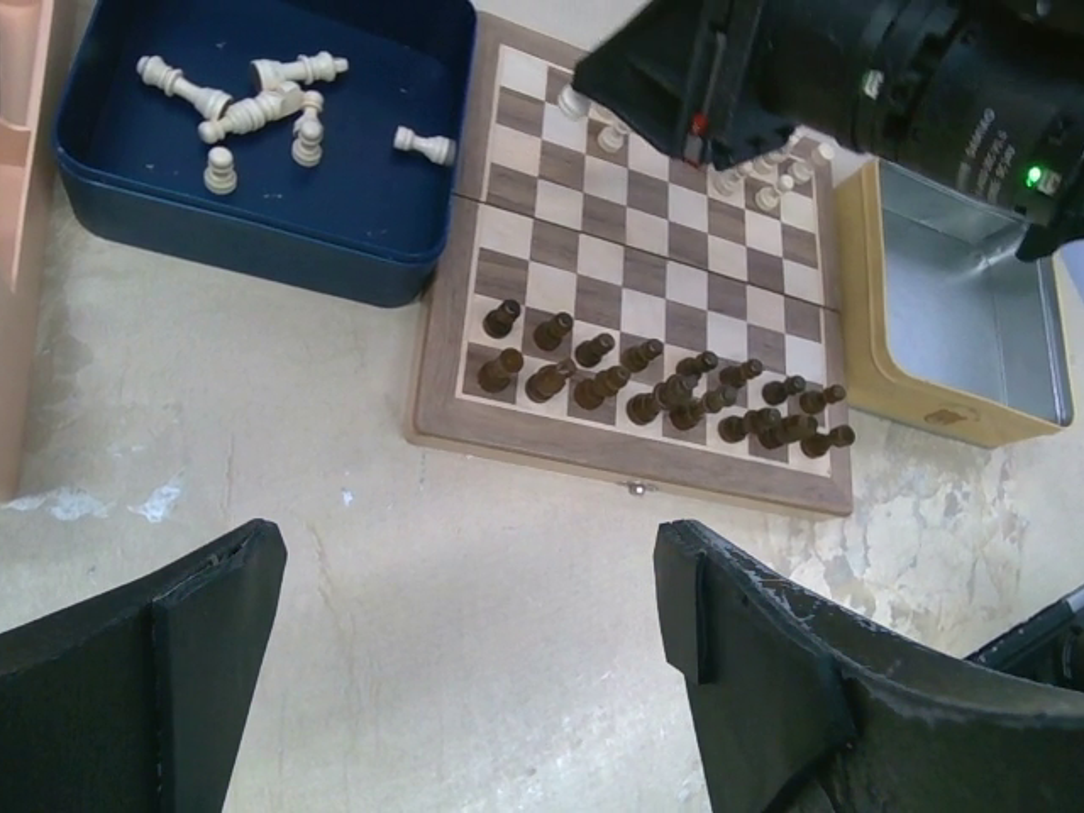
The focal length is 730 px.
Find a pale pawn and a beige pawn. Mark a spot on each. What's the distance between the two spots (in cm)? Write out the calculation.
Pale pawn: at (278, 102), depth ≈ 40.6 cm
Beige pawn: at (163, 77), depth ≈ 38.7 cm
Gap across the image ≈ 5.6 cm
Depth gap = 40.6 - 38.7 = 1.9 cm
Total distance = sqrt(gap across the image^2 + depth gap^2) = sqrt(5.6^2 + 1.9^2) = 5.9 cm
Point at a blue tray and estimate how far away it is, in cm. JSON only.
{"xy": [278, 227], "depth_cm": 34.5}
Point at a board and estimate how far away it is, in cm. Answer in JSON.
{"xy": [597, 236], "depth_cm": 44.9}
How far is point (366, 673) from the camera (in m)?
0.36
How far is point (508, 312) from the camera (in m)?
0.39
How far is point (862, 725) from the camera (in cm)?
6.9
